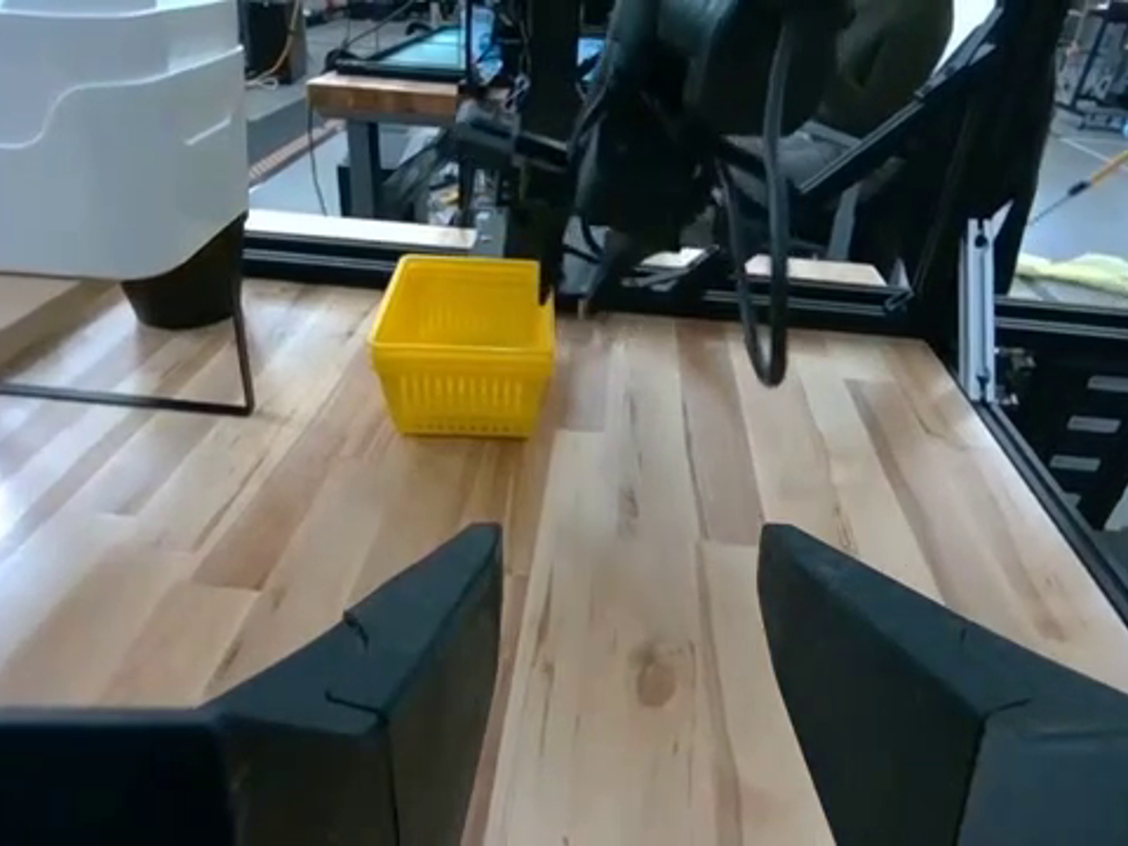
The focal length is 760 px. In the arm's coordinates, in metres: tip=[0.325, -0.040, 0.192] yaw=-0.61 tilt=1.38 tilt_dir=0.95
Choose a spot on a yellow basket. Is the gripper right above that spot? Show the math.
Yellow basket: pixel (492, 367)
Where the gripper would land: below the picture
Offset right in the picture: about -0.053 m
Offset up in the picture: about 0.334 m
Picture right, in the arm's axes = (cos(yaw), sin(yaw)) = (cos(-0.61), sin(-0.61)) = (0.820, -0.573)
Picture up, in the arm's axes = (-sin(yaw), cos(yaw)) = (0.573, 0.820)
Move = offset right * picture right + offset up * picture up = -0.053 * (0.820, -0.573) + 0.334 * (0.573, 0.820) = (0.148, 0.304) m
New position = tip + move = (0.325, -0.040) + (0.148, 0.304) = (0.473, 0.264) m
Distance to move = sqrt(0.148^2 + 0.304^2) = 0.338 m
Lined up (within 0.02 m)? 0.338 >= 0.02, so no
